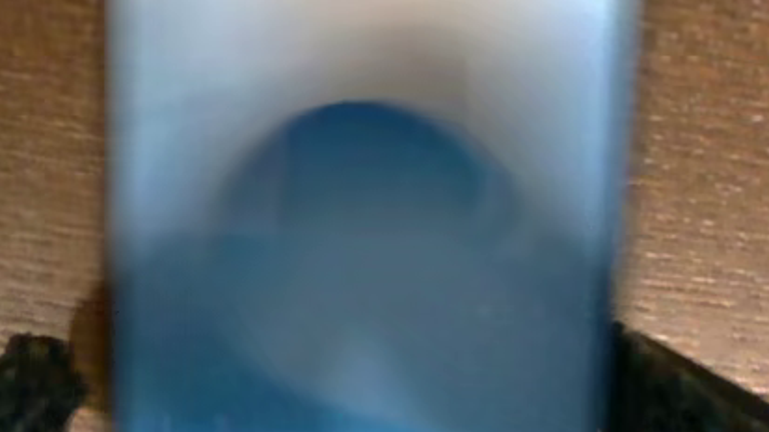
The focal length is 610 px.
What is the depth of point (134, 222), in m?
0.098
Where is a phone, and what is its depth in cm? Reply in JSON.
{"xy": [369, 53], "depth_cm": 9.7}
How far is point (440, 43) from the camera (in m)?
0.097
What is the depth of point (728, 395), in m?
0.071
